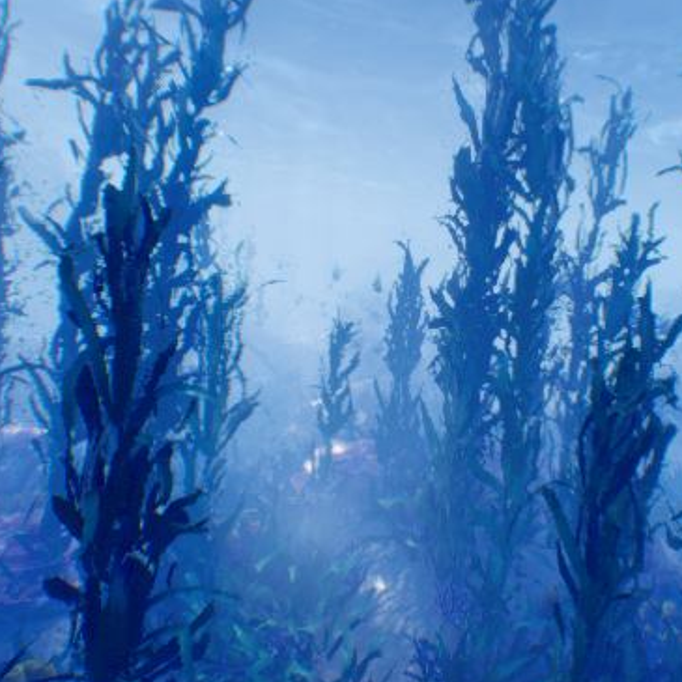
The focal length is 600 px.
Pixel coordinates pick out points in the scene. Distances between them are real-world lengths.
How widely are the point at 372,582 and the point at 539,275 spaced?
4.49 meters

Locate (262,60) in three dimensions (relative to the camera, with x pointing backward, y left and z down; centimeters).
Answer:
(-2341, 285, -1087)

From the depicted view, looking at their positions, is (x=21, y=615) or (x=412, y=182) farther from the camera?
(x=412, y=182)

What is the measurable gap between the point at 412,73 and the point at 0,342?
18.2m

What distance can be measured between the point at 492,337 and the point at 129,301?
446cm

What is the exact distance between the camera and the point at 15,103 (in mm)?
32962

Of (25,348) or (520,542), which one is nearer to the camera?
(520,542)

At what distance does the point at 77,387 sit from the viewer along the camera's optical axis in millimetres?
4190

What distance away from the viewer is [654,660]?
22.8 feet

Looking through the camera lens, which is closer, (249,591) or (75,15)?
(249,591)

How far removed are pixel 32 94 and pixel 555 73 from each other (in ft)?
108

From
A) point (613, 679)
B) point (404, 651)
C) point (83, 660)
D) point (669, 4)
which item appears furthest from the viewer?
point (669, 4)

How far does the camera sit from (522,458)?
617 centimetres

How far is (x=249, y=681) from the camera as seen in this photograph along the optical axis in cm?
579

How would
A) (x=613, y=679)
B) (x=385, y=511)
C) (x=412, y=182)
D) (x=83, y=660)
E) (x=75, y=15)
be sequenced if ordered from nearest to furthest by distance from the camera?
(x=83, y=660) < (x=613, y=679) < (x=385, y=511) < (x=75, y=15) < (x=412, y=182)

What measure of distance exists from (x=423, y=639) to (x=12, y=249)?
31850mm

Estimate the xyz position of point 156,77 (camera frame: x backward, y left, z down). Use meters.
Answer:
(-7.39, 2.12, -3.14)

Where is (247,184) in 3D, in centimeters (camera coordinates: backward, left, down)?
(-5578, 800, -1437)

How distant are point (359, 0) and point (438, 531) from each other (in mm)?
15692

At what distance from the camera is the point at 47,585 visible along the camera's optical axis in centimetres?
410

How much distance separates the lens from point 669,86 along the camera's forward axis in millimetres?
19420

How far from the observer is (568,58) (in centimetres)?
1857

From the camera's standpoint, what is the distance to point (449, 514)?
290 inches
